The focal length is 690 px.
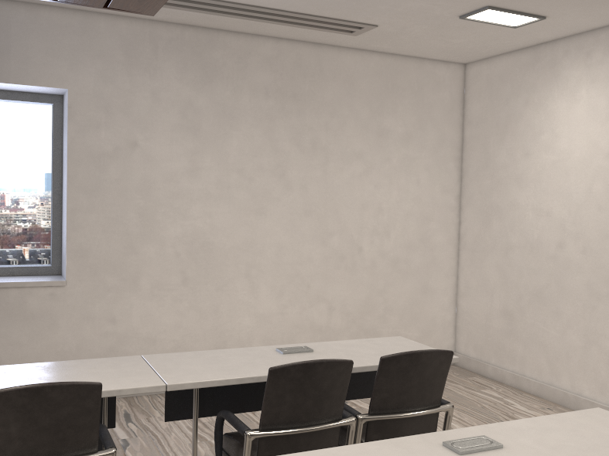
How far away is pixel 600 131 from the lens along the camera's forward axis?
5.05 meters

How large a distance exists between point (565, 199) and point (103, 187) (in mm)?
3599

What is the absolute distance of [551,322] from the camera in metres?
5.50

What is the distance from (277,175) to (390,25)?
1541mm

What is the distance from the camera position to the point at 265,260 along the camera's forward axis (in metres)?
5.84

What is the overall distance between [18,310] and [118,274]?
0.74m

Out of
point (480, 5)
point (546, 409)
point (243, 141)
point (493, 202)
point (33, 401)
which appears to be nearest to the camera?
point (33, 401)

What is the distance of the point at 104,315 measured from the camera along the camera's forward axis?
210 inches

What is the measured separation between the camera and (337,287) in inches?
241

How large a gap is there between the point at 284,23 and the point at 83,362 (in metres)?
3.09

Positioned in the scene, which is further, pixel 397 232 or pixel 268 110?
pixel 397 232

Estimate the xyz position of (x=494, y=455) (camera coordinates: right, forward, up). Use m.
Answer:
(0.60, 2.15, -0.72)

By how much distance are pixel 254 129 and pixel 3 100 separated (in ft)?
6.32

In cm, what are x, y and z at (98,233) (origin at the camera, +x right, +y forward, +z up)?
(-156, 529, -4)

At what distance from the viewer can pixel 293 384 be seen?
108 inches

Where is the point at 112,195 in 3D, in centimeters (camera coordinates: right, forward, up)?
(-146, 531, 24)

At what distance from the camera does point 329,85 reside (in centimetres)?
600

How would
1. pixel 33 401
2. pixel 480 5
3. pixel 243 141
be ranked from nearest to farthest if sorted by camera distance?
pixel 33 401, pixel 480 5, pixel 243 141

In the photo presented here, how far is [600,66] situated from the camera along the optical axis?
5.06m

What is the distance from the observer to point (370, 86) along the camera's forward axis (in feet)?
20.2

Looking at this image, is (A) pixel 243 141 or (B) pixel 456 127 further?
(B) pixel 456 127

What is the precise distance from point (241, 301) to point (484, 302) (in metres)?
2.25

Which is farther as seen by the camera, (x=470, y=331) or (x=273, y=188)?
(x=470, y=331)
